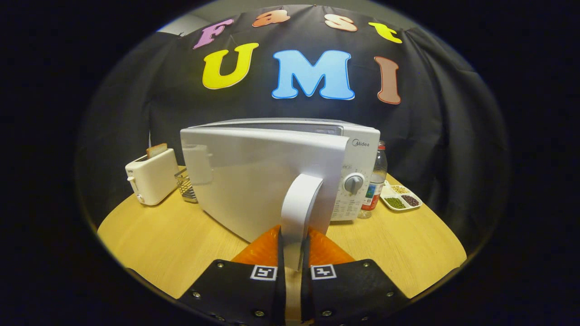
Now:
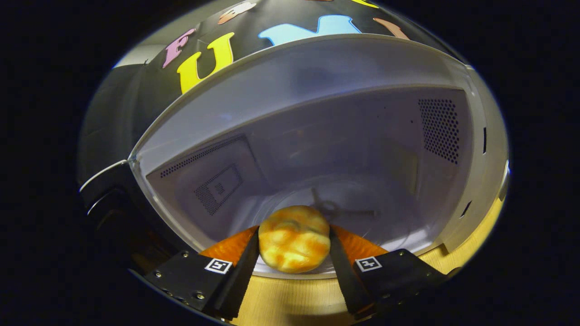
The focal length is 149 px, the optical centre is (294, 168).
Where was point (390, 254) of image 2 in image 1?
on the gripper
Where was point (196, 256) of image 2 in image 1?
on the gripper
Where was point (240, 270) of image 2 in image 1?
on the gripper
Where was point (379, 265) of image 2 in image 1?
on the gripper
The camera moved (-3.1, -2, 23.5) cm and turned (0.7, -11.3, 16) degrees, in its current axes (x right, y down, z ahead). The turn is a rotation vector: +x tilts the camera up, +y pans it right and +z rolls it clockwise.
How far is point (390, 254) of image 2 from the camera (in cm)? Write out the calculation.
In image 1: it moves with the camera, so can't triangulate
Depth by eye ≈ 6.5 cm
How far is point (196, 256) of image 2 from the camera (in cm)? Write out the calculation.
In image 1: it moves with the camera, so can't triangulate
Depth by eye ≈ 6.3 cm
